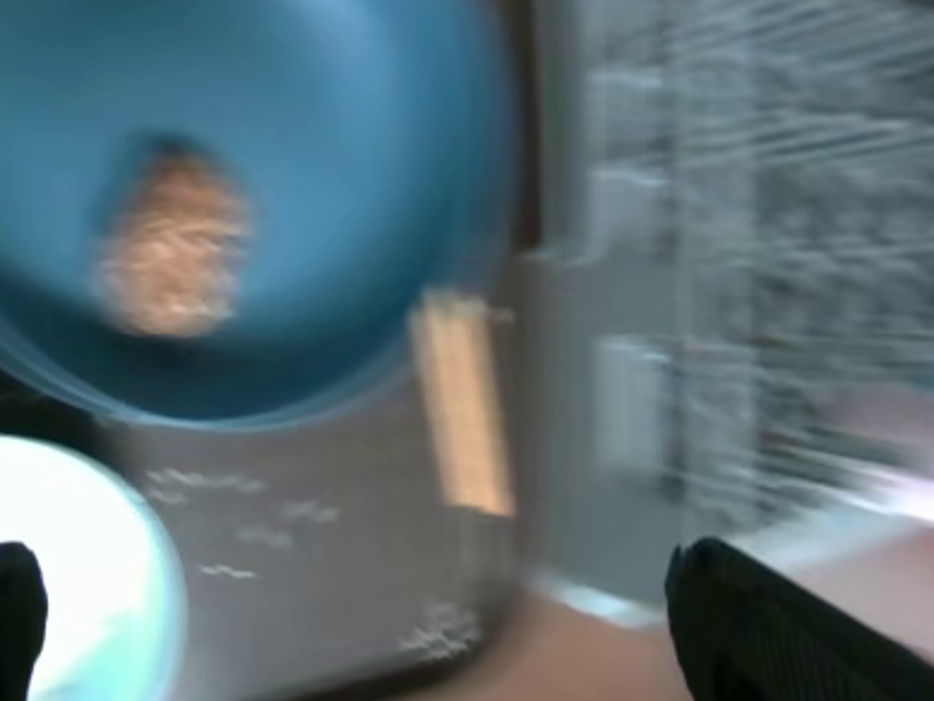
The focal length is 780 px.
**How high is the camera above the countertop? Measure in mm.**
287

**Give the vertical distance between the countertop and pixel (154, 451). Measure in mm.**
0

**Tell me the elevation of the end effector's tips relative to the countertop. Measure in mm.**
204

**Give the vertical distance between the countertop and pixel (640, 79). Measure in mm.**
54

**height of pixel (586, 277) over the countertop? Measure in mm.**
27

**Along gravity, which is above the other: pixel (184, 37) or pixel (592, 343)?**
pixel (592, 343)

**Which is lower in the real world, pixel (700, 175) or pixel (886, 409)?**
pixel (886, 409)

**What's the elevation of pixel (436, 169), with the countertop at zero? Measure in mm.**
23

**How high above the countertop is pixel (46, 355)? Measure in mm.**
26

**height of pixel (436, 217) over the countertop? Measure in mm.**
26

